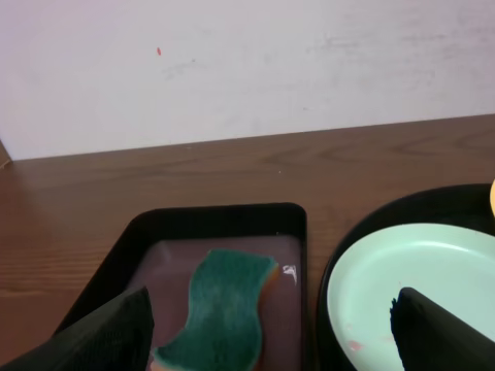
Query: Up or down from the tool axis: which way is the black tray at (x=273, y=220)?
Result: down
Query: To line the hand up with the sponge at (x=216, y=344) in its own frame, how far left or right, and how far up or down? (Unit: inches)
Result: 1.5 inches left, then 5.2 inches down
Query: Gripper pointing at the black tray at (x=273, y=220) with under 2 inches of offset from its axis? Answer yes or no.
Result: no
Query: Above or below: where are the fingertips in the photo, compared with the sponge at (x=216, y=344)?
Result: above
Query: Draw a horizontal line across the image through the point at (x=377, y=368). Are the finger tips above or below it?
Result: above
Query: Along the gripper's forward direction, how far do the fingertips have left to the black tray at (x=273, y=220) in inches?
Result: 9.3 inches
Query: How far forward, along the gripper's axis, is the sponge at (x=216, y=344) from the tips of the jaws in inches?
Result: 3.6 inches
